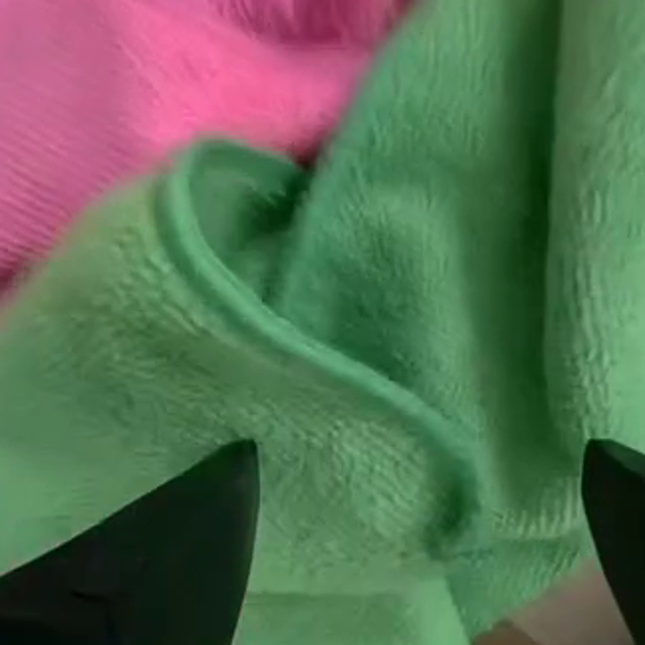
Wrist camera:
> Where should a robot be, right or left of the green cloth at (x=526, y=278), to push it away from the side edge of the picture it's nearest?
right
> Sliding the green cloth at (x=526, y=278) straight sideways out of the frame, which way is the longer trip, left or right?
left
